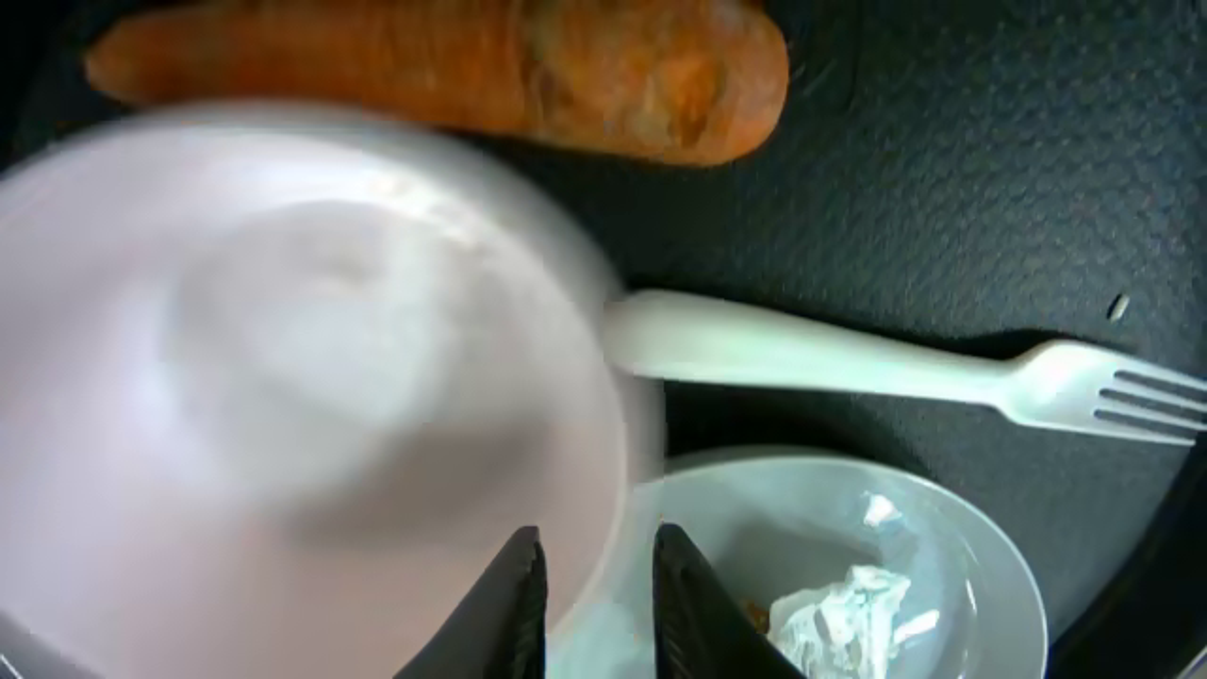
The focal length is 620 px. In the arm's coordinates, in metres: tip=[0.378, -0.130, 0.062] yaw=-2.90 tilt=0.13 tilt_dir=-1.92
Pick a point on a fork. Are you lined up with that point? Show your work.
Fork: at (681, 338)
Spot straight below the gripper: (585, 395)
Offset right in the picture ≈ 0.024 m
Offset up in the picture ≈ 0.011 m
Picture right, in the arm's axes = (cos(yaw), sin(yaw)) = (cos(-2.90), sin(-2.90)) = (-0.971, -0.239)
Picture up, in the arm's axes = (-sin(yaw), cos(yaw)) = (0.239, -0.971)
Move = offset right · picture right + offset up · picture up = 0.024 · (-0.971, -0.239) + 0.011 · (0.239, -0.971) = (-0.021, -0.016) m
Goal = tip + move = (0.378, -0.130) + (-0.021, -0.016) = (0.357, -0.146) m
Distance to move = √((-0.021)² + (-0.016)²) = 0.026 m
Lined up (within 0.02 m)? 0.026 ≥ 0.02, so no
